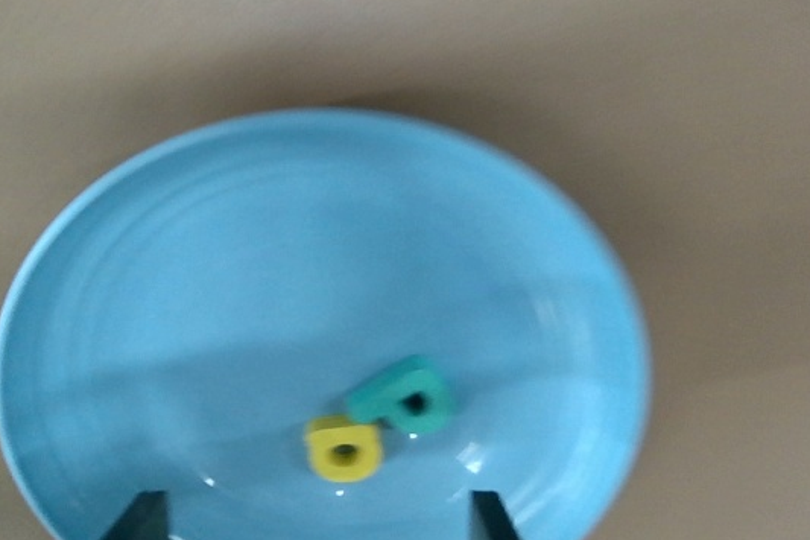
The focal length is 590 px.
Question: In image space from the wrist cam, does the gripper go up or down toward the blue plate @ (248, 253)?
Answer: Up

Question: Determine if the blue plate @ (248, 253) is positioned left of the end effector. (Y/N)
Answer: Y

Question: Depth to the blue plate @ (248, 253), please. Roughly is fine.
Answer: Around 17 cm

